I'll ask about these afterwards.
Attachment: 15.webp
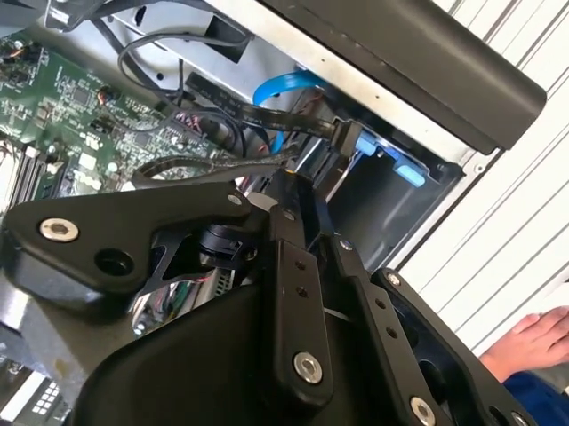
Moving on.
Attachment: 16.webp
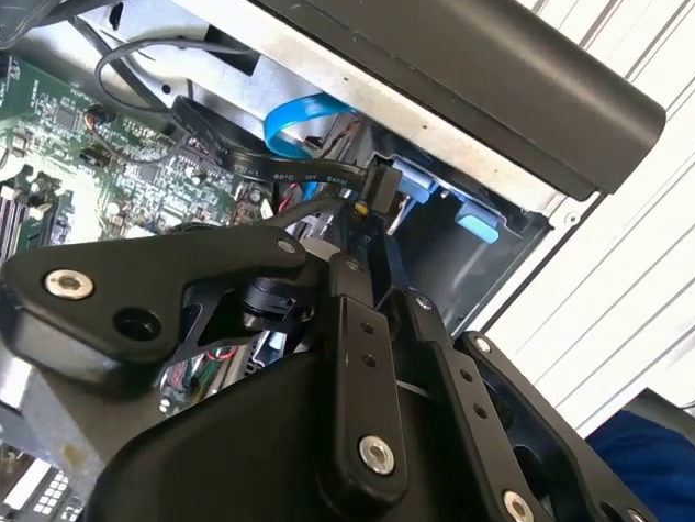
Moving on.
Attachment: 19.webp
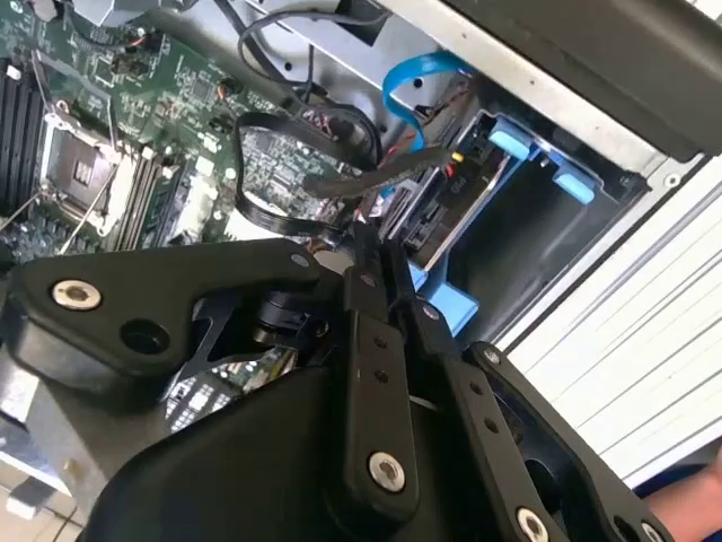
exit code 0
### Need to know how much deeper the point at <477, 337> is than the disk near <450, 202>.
0.034 m

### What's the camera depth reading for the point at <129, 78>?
0.342 m

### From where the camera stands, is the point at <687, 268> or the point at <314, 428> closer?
the point at <314, 428>

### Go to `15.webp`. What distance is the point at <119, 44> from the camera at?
0.287 m

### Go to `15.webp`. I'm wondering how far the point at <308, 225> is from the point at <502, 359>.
0.629 m

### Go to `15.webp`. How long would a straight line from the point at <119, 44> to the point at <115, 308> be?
0.289 m

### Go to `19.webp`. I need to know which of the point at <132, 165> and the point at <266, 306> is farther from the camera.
the point at <132, 165>

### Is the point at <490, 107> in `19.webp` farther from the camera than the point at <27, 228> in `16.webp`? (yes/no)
no

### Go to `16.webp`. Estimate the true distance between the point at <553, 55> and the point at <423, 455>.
0.119 m

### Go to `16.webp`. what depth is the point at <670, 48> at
0.268 m

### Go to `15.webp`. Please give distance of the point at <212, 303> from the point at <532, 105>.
0.164 m

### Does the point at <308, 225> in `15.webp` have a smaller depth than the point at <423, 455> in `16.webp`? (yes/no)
no

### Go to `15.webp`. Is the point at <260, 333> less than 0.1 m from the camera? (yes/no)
yes

